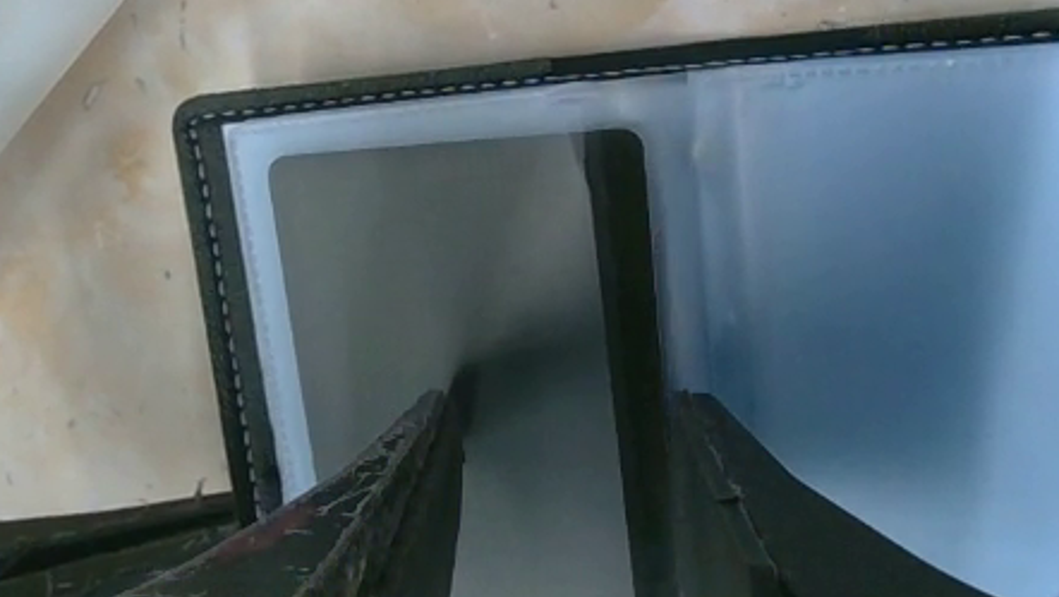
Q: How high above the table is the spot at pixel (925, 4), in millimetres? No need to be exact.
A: approximately 0 mm
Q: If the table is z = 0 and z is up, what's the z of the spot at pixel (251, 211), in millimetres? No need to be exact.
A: approximately 17 mm
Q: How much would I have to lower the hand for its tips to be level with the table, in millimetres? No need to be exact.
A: approximately 17 mm
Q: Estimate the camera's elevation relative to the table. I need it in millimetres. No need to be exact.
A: approximately 143 mm
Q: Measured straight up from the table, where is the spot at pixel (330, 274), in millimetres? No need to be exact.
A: approximately 15 mm
